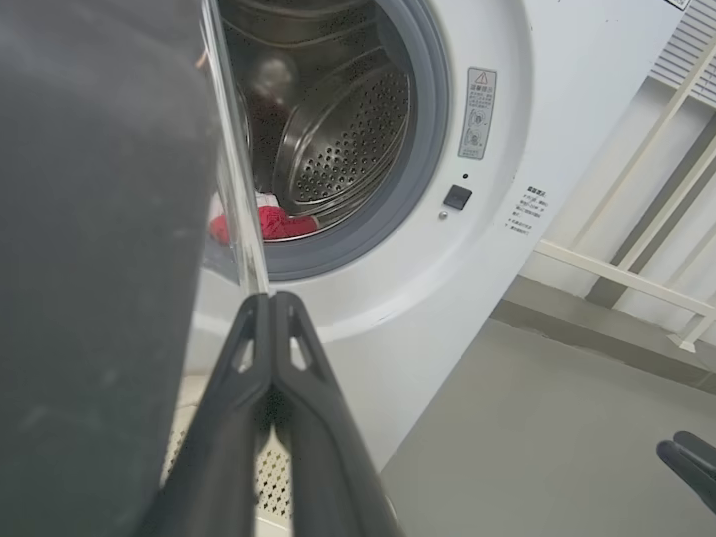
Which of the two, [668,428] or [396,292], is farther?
[668,428]

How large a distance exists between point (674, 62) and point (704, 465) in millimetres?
1409

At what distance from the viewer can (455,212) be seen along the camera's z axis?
52.1 centimetres

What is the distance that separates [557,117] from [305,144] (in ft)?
0.85

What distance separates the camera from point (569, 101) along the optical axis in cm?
46.5

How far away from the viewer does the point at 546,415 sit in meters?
1.21

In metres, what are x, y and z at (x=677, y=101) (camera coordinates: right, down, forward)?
(0.842, -0.446, 1.424)

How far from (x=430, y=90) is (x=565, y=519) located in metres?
0.81

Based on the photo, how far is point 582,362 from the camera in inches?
61.69

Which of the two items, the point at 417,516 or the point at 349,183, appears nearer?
the point at 349,183

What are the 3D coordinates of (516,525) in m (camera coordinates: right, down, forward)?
(0.256, 0.422, 0.847)

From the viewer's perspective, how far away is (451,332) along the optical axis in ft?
1.87

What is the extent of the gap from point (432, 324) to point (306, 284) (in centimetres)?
14.6

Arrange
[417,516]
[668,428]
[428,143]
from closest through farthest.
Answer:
[428,143]
[417,516]
[668,428]

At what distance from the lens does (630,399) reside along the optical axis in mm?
1468

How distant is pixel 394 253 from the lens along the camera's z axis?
53.6 centimetres

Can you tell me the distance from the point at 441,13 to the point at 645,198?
1.49 m

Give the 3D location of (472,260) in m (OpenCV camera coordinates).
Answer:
(0.116, -0.008, 0.529)

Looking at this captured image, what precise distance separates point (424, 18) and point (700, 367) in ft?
5.68

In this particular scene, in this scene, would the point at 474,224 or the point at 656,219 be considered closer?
the point at 474,224

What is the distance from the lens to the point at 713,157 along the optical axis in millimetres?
1535

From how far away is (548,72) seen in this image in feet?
1.48

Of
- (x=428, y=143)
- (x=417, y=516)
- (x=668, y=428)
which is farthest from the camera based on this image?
(x=668, y=428)
